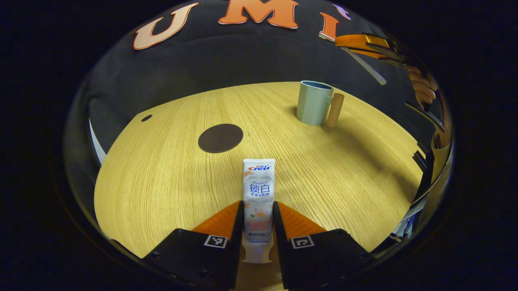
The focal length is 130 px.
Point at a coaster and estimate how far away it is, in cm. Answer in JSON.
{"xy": [220, 138], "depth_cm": 26.7}
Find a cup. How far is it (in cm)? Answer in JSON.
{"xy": [313, 103], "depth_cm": 26.1}
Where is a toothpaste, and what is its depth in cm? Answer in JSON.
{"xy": [259, 198], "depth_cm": 12.7}
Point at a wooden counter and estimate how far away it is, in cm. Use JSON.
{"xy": [162, 182], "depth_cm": 17.7}
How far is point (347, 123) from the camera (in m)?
0.31
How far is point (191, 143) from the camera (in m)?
0.26
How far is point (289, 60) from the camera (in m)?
0.51
